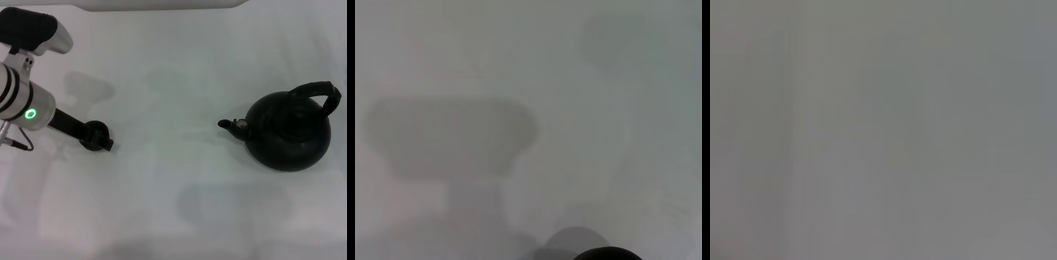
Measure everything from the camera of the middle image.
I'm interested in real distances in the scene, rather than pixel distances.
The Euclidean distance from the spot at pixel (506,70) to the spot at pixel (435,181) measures 8.5 centimetres.
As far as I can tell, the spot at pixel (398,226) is 17.6 centimetres from the camera.
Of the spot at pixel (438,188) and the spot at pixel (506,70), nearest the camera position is the spot at pixel (438,188).
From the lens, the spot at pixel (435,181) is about 18.7 centimetres away.
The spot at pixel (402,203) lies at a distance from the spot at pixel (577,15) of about 17.5 centimetres.
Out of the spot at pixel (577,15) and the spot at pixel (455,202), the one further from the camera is the spot at pixel (577,15).
